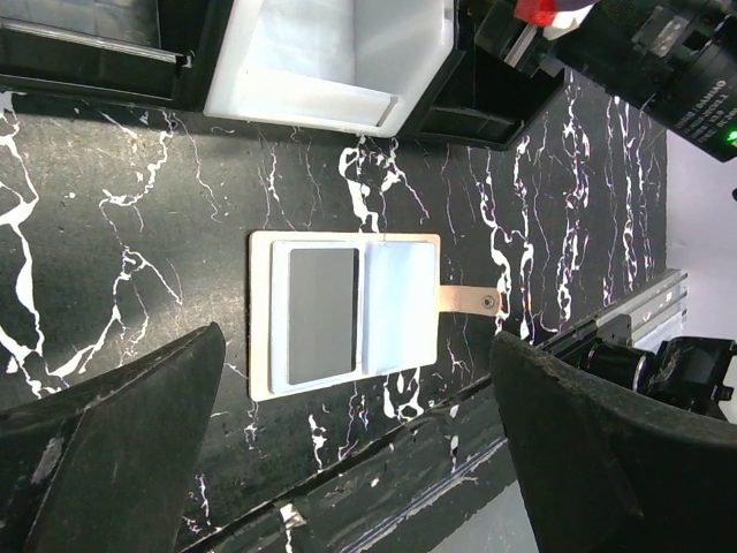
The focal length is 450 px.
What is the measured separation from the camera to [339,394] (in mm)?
318

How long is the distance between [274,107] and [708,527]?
0.225 metres

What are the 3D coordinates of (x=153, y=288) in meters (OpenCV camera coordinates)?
(-0.109, 0.005, 0.237)

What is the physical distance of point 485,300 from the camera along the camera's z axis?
0.345m

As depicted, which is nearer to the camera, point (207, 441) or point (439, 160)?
point (207, 441)

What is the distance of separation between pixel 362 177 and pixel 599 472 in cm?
25.7

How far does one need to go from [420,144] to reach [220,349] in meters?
0.247

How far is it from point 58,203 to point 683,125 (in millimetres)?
308

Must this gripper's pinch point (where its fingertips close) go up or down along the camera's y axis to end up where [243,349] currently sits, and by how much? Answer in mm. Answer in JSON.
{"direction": "down", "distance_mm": 23}

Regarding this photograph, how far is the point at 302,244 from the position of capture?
279mm

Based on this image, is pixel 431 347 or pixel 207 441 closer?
pixel 207 441

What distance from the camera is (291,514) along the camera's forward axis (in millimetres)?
307

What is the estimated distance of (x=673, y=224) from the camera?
0.659 m

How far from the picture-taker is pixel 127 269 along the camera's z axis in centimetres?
22.9

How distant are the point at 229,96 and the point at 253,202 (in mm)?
69

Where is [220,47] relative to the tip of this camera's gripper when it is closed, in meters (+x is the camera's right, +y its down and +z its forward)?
(-0.058, -0.118, 0.043)

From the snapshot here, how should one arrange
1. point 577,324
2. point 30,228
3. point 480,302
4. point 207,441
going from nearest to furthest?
point 30,228, point 207,441, point 480,302, point 577,324

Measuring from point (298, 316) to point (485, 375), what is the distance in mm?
215

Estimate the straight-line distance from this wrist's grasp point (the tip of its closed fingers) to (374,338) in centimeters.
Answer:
17.4

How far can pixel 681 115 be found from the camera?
22.3 centimetres

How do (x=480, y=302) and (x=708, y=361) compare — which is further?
(x=708, y=361)

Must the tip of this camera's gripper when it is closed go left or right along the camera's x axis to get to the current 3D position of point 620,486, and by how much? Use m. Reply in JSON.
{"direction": "right", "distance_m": 0.045}

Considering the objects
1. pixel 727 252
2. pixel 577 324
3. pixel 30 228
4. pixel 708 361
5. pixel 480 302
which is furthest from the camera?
pixel 727 252

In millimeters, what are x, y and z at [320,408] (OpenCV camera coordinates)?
(-27, 88, 309)

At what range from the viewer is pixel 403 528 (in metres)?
0.368

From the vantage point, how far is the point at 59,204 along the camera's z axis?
0.685 ft

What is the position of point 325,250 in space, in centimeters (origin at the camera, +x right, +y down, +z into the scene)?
(-2.2, -1.9, 28.8)
